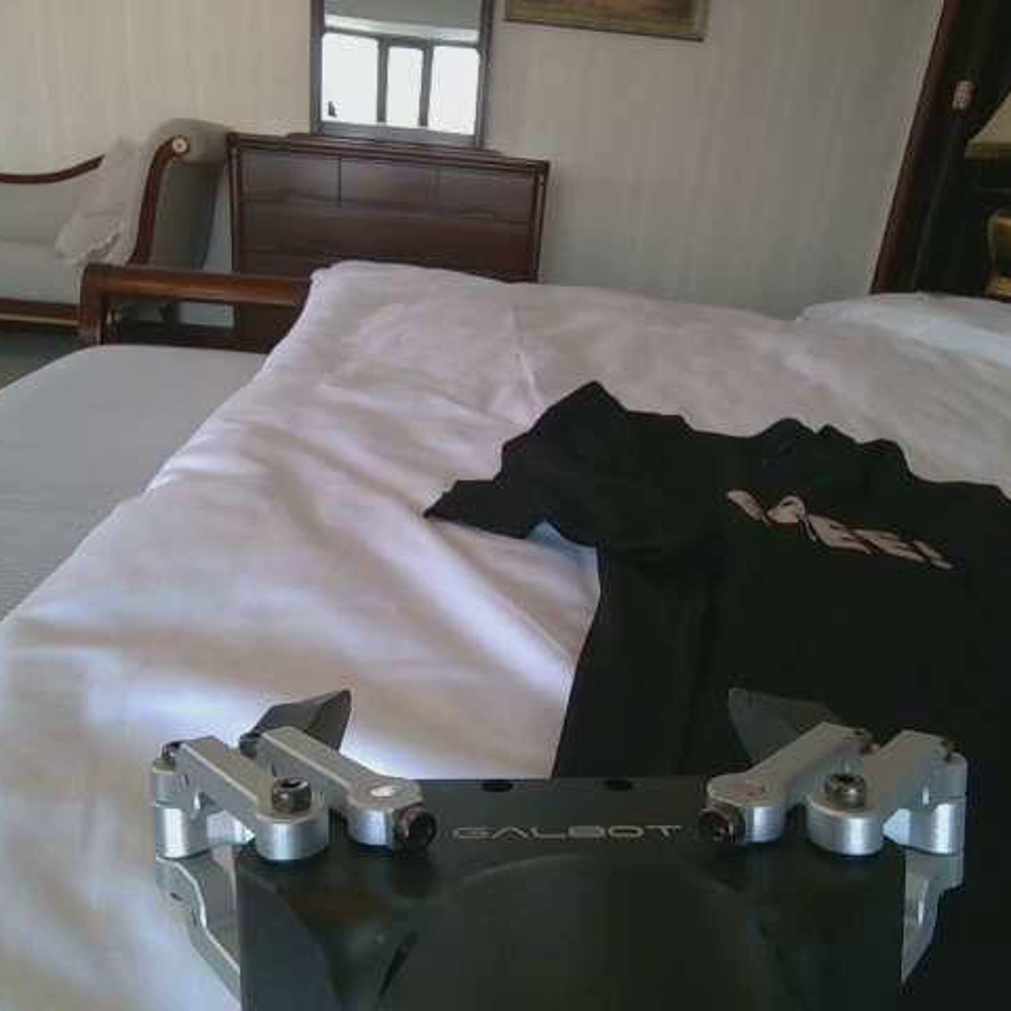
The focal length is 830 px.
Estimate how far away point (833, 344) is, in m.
1.244
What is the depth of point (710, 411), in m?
0.856
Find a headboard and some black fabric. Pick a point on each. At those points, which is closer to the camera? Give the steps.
Headboard: pixel (316, 201), depth: about 297.0 cm
Black fabric: pixel (780, 559), depth: about 49.5 cm
Depths: 49.5 < 297.0
Answer: black fabric
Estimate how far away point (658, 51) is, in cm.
327.2
